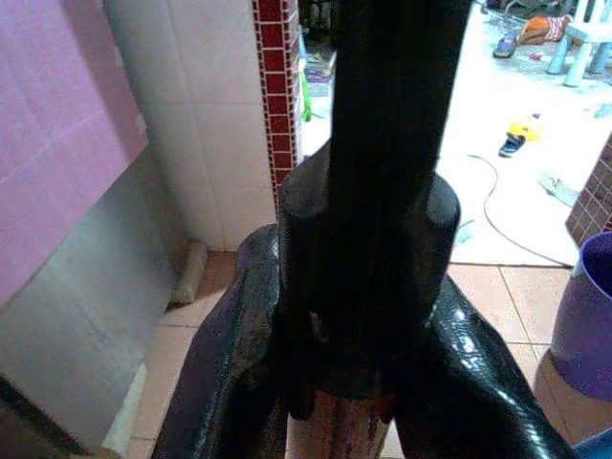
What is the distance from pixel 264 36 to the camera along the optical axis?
32.75 inches

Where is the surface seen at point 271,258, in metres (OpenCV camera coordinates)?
(-0.007, 0.006, 0.074)

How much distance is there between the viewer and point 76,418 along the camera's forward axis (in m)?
0.678

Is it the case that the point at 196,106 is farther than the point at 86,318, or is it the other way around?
the point at 196,106

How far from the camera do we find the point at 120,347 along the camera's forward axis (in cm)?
79.0

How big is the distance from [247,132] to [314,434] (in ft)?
3.134

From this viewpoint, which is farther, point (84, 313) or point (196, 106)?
point (196, 106)

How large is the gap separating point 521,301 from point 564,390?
0.804 feet

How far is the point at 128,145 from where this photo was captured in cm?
80.7

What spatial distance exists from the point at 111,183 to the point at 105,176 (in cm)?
2.2

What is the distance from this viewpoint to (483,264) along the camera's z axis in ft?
3.830

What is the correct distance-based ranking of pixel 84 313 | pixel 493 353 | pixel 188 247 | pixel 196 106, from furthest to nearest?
pixel 188 247 > pixel 196 106 > pixel 84 313 > pixel 493 353

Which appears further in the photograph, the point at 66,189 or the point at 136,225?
the point at 136,225

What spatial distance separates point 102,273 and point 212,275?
0.449 m

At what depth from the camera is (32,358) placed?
0.575 meters

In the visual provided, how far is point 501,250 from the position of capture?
121.0 centimetres

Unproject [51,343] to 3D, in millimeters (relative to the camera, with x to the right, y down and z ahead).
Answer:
(-401, 183, 609)

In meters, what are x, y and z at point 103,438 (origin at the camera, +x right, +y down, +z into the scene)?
(-0.394, 0.409, 0.753)

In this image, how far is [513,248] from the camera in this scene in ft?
3.987

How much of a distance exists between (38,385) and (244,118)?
26.59 inches

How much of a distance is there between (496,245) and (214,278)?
34.65 inches

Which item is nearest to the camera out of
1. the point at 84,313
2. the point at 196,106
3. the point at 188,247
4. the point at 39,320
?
the point at 39,320

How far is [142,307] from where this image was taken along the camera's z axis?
2.840 ft
